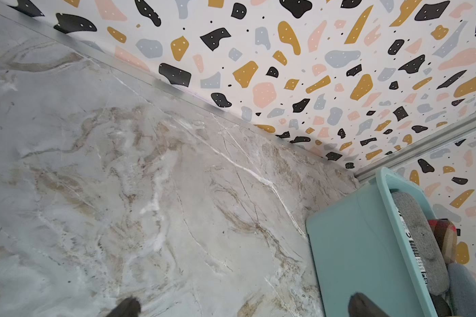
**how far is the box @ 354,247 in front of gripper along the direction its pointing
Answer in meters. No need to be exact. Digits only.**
0.22

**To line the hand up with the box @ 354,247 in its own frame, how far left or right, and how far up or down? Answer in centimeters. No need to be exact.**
18 to the right, then 17 down

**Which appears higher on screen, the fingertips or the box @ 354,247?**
the box @ 354,247

